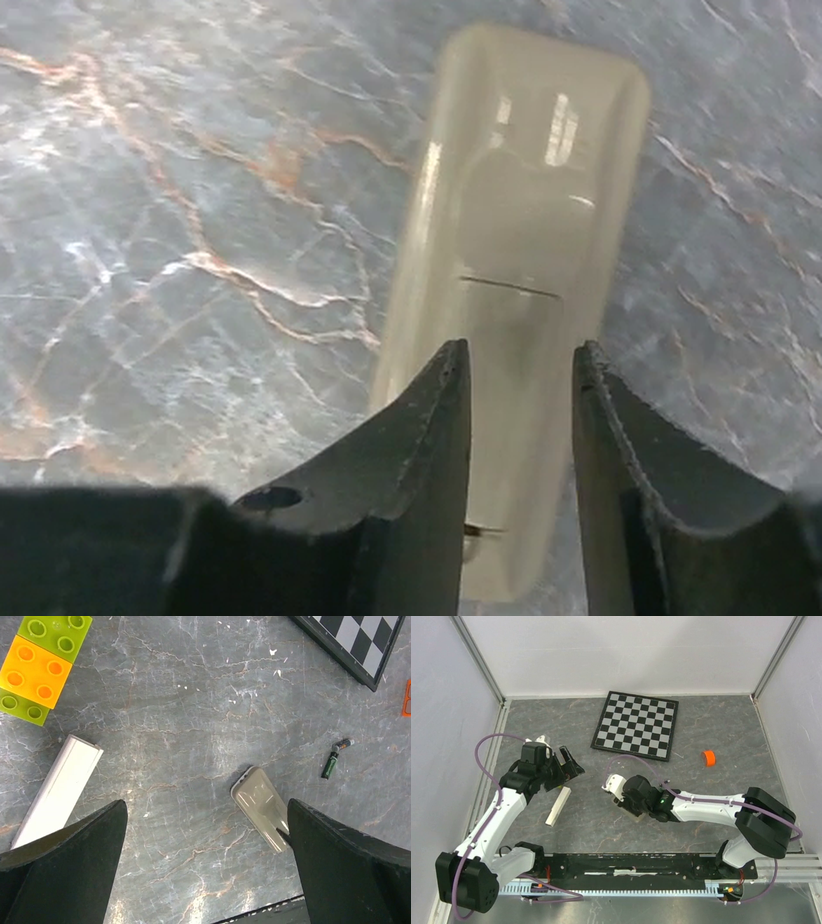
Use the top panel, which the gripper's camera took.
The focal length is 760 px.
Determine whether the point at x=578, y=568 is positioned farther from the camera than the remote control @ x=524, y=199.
Yes

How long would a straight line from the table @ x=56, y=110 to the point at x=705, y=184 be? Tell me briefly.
Close to 15.1 cm.

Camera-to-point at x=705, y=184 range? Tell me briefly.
18.1 cm, roughly.

